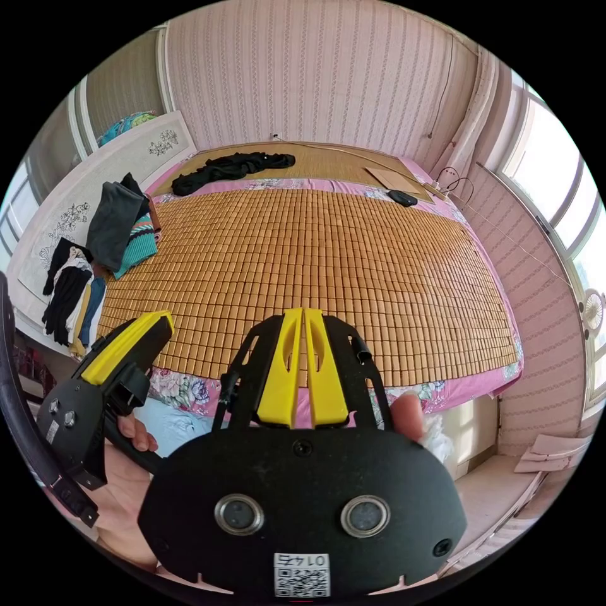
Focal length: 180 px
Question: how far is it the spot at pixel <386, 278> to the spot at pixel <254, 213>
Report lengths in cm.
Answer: 54 centimeters.

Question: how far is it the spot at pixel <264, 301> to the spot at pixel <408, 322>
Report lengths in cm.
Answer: 39 centimeters.

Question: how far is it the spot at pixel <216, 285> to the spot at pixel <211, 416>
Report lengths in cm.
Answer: 34 centimeters.

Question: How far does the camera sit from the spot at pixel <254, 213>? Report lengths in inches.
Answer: 24 inches.

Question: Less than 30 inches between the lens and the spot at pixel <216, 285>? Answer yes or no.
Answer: Yes.

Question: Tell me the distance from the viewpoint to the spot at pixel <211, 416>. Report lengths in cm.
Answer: 33 centimeters.

